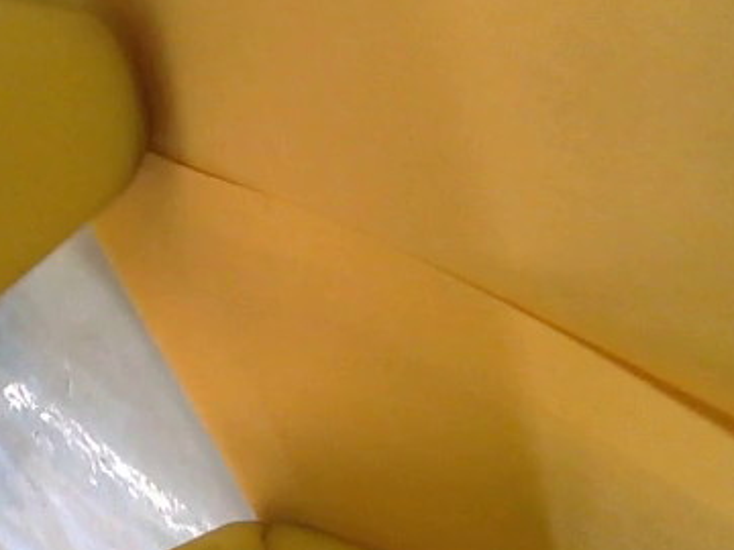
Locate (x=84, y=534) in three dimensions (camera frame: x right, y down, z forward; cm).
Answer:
(-4.4, 4.1, 12.2)

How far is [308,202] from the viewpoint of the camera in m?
0.070

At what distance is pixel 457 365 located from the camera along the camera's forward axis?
6.8cm

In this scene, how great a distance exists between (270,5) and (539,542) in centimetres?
5.1

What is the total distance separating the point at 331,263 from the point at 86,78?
2.6cm

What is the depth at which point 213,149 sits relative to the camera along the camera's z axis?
74 millimetres

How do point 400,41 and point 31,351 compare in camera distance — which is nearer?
point 400,41

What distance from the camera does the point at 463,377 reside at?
0.069 meters

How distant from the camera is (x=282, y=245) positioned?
74 millimetres

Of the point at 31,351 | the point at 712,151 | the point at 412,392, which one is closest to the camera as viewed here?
the point at 712,151

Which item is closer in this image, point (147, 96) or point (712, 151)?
point (712, 151)

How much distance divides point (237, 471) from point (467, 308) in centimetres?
4.0

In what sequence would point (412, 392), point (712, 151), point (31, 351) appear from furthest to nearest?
point (31, 351), point (412, 392), point (712, 151)

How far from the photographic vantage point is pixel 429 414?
0.072 metres

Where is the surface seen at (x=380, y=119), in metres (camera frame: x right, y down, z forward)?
(0.001, -0.012, 0.063)

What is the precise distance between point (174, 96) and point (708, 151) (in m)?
0.046

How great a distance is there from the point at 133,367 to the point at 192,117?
3.7 centimetres

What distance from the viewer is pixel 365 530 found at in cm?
8.3

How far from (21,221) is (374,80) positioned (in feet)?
0.100

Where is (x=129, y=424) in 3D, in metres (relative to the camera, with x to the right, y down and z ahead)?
(-0.031, 0.020, 0.102)

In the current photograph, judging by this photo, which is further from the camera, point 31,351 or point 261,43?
point 31,351

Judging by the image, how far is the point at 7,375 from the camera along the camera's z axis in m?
0.117

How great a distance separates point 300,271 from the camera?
0.243 feet
